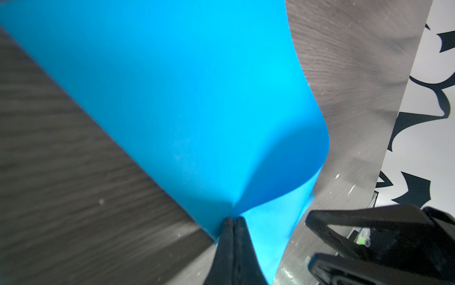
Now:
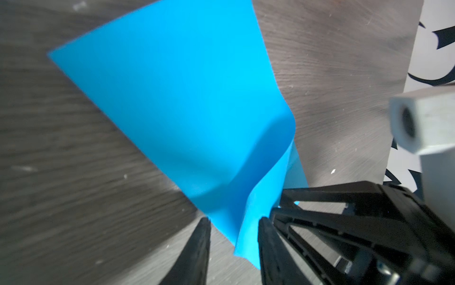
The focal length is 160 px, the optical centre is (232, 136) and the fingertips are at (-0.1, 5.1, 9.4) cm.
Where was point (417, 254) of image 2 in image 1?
out of view
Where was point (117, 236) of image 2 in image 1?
[90, 279]
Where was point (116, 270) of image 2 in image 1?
out of view
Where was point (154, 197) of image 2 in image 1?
[143, 224]
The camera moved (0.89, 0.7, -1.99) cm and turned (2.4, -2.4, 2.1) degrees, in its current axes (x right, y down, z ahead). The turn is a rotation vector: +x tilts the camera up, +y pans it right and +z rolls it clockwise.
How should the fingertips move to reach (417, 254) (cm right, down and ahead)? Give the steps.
Same point in image 1: out of view, so can't triangulate
Depth by eye ≈ 7.8 cm
Right of the camera ≈ 9.1 cm
Down from the camera ≈ 5.4 cm
Offset = (right, down, depth) − fingertips = (9.1, 5.4, 7.8) − (-0.1, 5.1, 9.4) = (9.2, 0.3, -1.6) cm
If I closed now, would that point be between the fingertips? no
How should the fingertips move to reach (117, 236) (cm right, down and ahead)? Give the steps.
Same point in image 1: (90, 279)
Lens distortion: small
With the camera's turn undone = (90, 279) rotated by (-2.4, 2.4, -2.1) degrees = (102, 291)
Parallax in y = 291 − 236 = 55 px
Pixels from centre = 291 − 136 = 155 px
Depth = (focal length × move down − pixels from centre × move ahead) ÷ parallax = (160 × 0.7 − 155 × (-1.99)) ÷ 55 = (112 − (-308.45)) ÷ 55 = 420.45 ÷ 55 = 7.6 cm
Right of the camera ≈ -5.5 cm
Down from the camera ≈ 4.5 cm
Offset = (right, down, depth) − fingertips = (-5.5, 4.5, 7.6) − (-0.1, 5.1, 9.4) = (-5.4, -0.6, -1.8) cm
If I closed now, would that point be between the fingertips? no
